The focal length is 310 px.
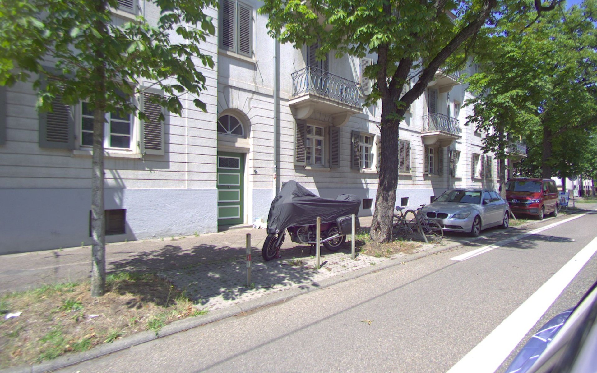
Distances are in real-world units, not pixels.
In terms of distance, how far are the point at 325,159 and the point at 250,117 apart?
3.83 metres

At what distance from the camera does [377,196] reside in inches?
303

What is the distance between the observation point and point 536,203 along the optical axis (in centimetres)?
1443

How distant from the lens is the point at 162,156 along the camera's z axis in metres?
8.11

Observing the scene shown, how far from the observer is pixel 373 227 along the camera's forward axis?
7.66 meters

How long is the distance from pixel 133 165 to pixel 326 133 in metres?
7.41

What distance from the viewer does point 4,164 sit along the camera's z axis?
20.1ft

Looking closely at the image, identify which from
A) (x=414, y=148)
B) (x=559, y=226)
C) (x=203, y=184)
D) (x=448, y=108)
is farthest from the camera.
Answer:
(x=448, y=108)

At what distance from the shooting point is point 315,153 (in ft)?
41.0

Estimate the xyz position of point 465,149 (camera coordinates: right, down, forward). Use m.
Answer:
(11.88, -2.20, 21.42)

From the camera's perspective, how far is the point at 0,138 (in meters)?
6.05

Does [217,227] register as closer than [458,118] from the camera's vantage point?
Yes

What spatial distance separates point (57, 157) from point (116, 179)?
48.0 inches

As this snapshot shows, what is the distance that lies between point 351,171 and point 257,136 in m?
5.04

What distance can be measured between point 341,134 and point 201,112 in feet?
20.9

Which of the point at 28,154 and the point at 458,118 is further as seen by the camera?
the point at 458,118

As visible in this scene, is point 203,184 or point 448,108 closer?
point 203,184

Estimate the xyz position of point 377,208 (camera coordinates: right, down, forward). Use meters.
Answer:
(2.06, 0.61, 7.67)

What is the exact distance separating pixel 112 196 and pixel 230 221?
12.0ft

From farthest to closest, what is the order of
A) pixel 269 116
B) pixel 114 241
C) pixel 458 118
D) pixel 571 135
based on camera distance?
pixel 571 135
pixel 458 118
pixel 269 116
pixel 114 241

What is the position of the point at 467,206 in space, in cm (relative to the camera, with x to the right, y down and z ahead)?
(534, 69, 955)

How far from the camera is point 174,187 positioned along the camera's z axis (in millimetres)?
8260

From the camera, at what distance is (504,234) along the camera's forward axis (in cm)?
984
